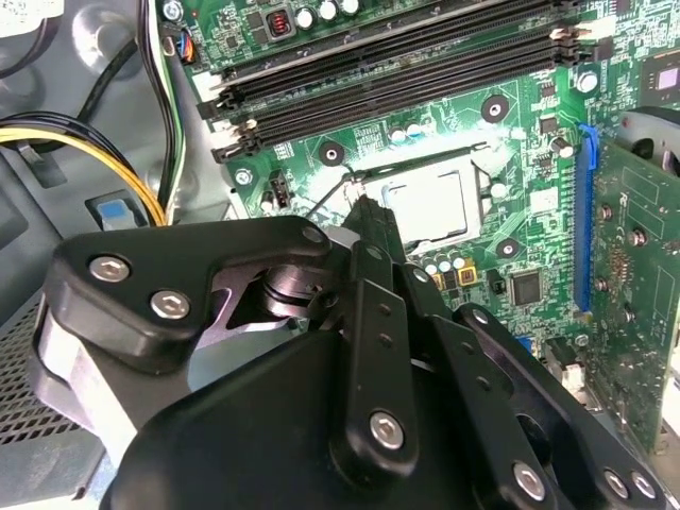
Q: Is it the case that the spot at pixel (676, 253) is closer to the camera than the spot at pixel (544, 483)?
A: No
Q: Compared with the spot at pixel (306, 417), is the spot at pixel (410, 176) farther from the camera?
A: Yes
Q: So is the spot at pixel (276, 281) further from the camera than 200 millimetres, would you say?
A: No
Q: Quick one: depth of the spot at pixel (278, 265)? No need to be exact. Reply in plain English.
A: The distance between the lens and the spot at pixel (278, 265) is 105 millimetres.
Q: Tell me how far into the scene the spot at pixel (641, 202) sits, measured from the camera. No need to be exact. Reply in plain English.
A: Looking through the camera, the spot at pixel (641, 202) is about 155 millimetres away.
